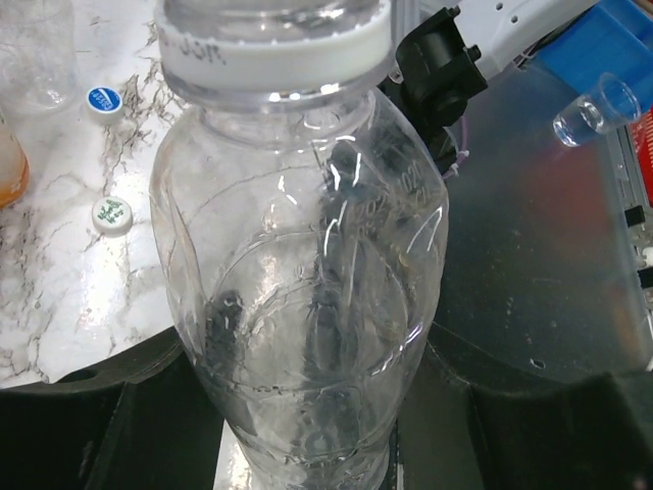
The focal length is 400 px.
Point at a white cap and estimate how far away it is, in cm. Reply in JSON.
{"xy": [112, 211], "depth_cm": 32.6}
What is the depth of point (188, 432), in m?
0.092
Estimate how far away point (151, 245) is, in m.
0.339
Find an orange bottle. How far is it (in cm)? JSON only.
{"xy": [14, 168], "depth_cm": 27.8}
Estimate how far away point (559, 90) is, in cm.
72.4
